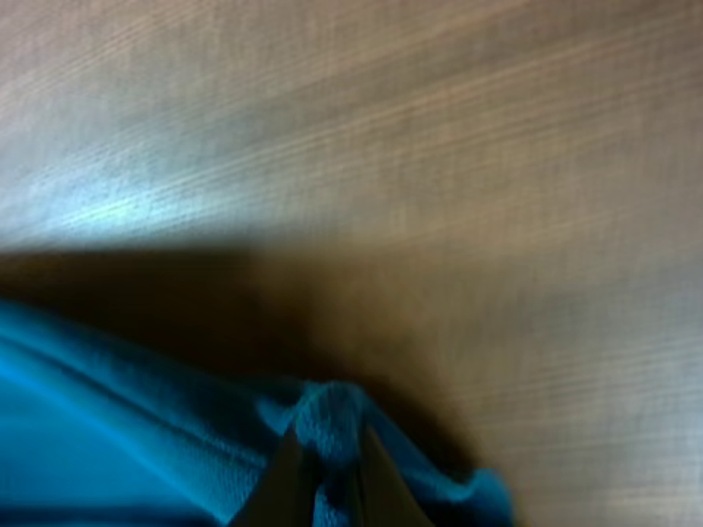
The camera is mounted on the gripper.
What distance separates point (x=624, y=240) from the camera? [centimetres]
About 17.1 cm
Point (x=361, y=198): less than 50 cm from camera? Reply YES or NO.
YES
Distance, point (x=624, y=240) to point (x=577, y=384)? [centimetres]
About 5.7 cm
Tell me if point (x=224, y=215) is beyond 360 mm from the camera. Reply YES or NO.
NO
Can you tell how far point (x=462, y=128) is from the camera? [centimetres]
About 17.7 cm
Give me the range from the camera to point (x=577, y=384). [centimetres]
About 18.5 cm
